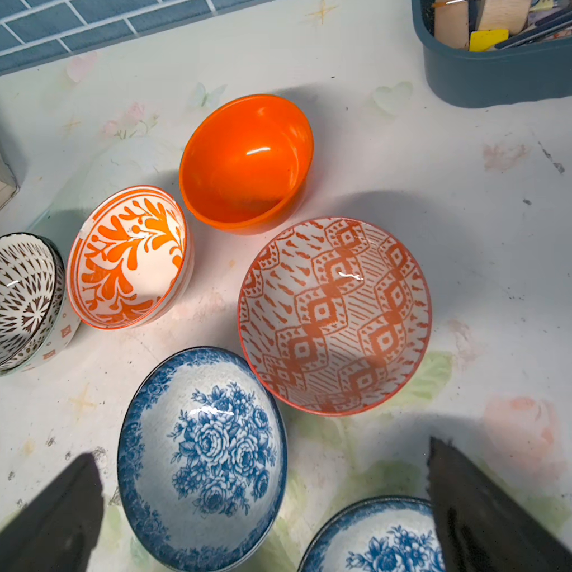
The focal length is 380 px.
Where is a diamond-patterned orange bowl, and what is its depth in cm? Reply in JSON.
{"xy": [335, 294], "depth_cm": 28.0}
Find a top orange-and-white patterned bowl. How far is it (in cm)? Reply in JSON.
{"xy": [130, 259], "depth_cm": 34.5}
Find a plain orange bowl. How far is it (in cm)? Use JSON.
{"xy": [249, 152], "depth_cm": 33.8}
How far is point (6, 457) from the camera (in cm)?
34.8
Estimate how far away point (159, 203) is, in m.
0.318
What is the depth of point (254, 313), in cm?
25.7
